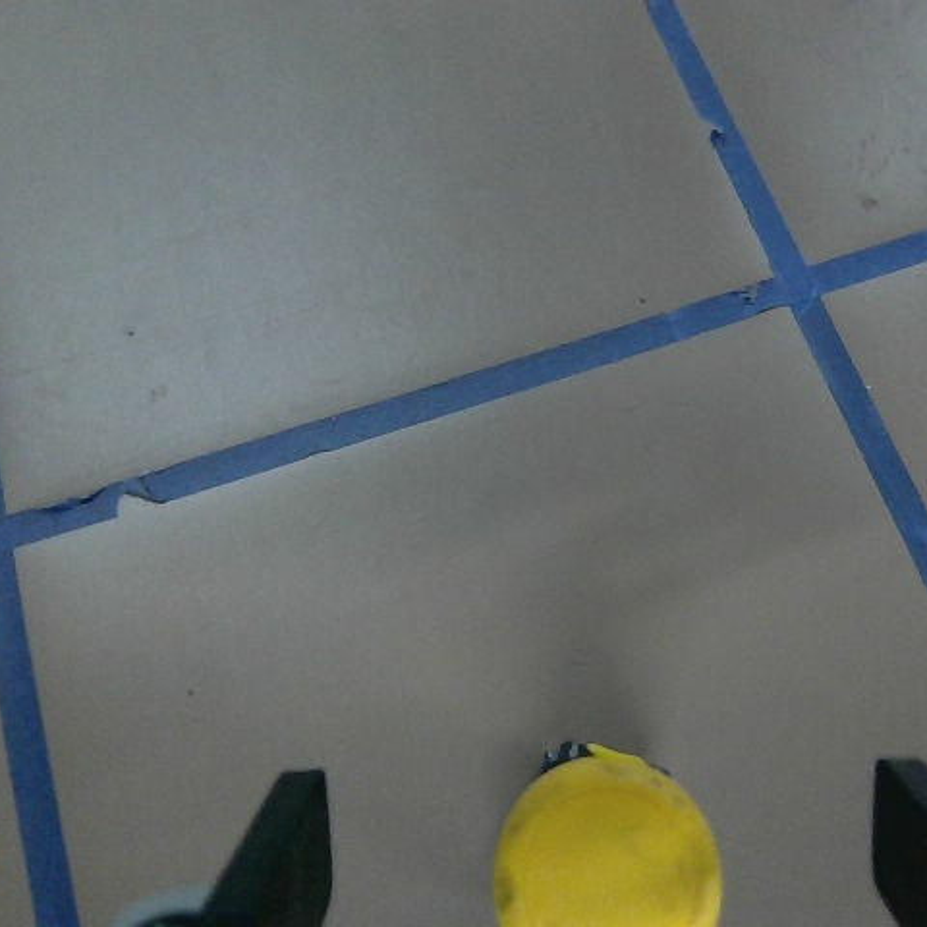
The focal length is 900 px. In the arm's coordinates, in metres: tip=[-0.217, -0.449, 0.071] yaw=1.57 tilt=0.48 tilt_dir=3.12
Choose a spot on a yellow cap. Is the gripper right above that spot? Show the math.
Yellow cap: pixel (609, 844)
Where the gripper would land: (591, 788)
Gap right in the picture ~ 0.003 m
Gap up in the picture ~ -0.010 m
Picture right, in the arm's axes = (cos(yaw), sin(yaw)) = (cos(1.57), sin(1.57)) = (0.001, 1.000)
Picture up, in the arm's axes = (-sin(yaw), cos(yaw)) = (-1.000, 0.001)
Move = gap right * picture right + gap up * picture up = 0.003 * (0.001, 1.000) + (-0.010) * (-1.000, 0.001) = (0.010, 0.003) m
Goal = tip + move = (-0.217, -0.449) + (0.010, 0.003) = (-0.207, -0.446) m
Length of the move = sqrt(0.010**2 + 0.003**2) = 0.010 m
Lined up (within 0.02 m)? 0.010 < 0.02, so yes
